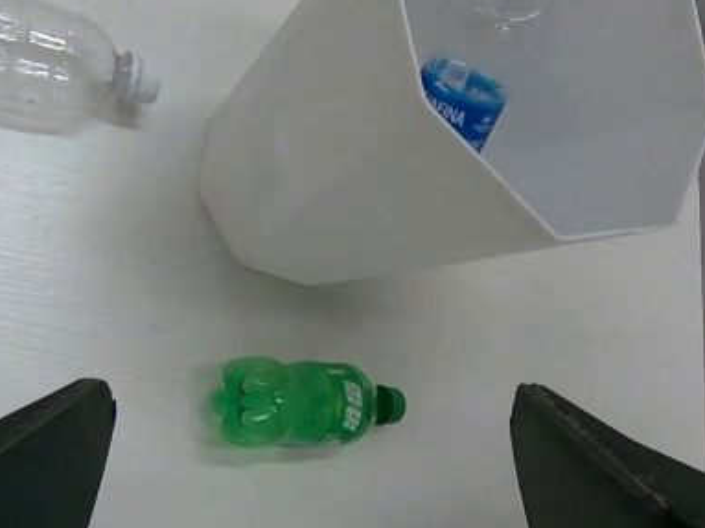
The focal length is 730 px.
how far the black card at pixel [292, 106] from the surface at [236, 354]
not in view

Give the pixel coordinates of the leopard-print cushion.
no leopard-print cushion visible

Who's closer to the camera, the surface at [639, 339] or the surface at [175, 343]?
the surface at [175, 343]

Tell me how far into the scene the surface at [543, 523] sits, measured from the camera.
approximately 12.5 cm

Point to a green bottle, then give the depth in centimeters.
[302, 403], 48.7 cm

